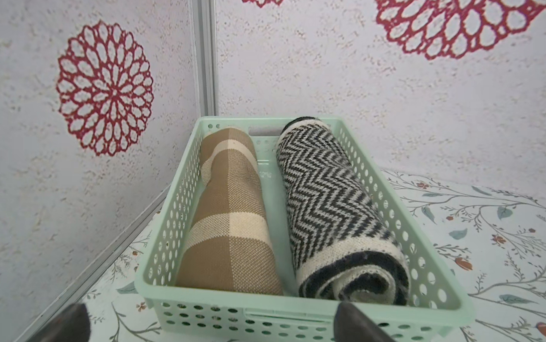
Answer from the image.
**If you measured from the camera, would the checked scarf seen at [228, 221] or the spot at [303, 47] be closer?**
the checked scarf seen at [228, 221]

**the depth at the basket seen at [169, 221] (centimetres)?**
26.9 centimetres

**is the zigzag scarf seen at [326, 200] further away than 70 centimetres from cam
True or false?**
false

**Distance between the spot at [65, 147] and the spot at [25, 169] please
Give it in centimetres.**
4.9 centimetres

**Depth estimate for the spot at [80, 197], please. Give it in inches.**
12.0 inches

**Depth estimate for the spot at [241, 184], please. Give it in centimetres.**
32.1 centimetres

